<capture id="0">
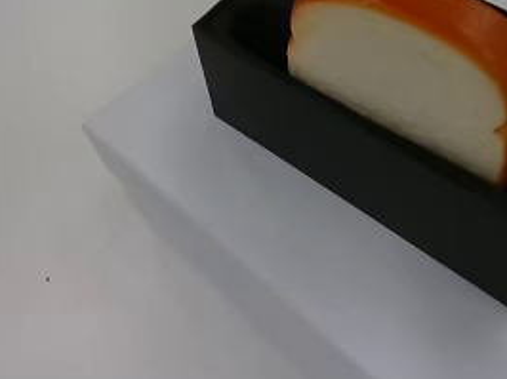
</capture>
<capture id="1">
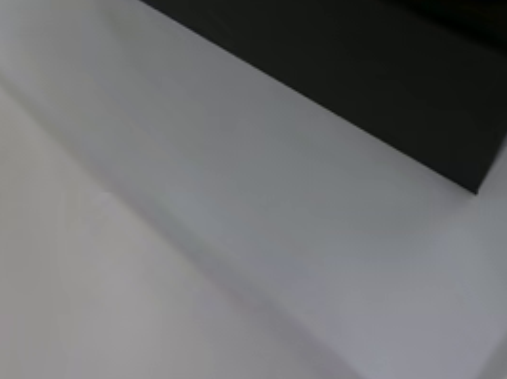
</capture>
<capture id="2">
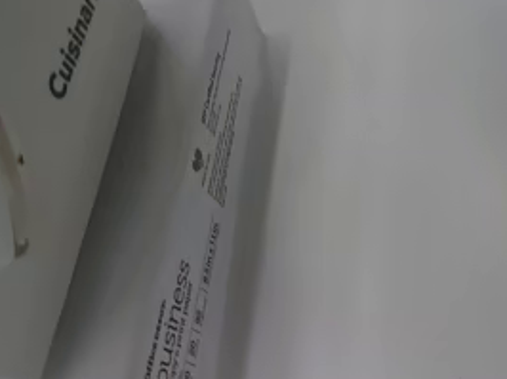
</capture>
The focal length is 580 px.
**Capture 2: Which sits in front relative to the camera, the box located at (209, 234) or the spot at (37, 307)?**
The spot at (37, 307).

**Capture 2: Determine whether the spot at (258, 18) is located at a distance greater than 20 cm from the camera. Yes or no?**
yes

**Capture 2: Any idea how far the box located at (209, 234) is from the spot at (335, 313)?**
They're about 5.6 cm apart.

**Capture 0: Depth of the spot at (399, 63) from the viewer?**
Estimated at 21.6 cm.

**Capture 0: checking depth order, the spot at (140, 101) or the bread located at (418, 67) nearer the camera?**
That's the bread located at (418, 67).

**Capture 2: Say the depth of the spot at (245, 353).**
The camera is 22.1 cm from the spot at (245, 353).

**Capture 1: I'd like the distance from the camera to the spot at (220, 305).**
Looks like 29.5 cm.

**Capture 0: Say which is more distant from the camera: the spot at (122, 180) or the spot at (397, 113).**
Farther: the spot at (122, 180)

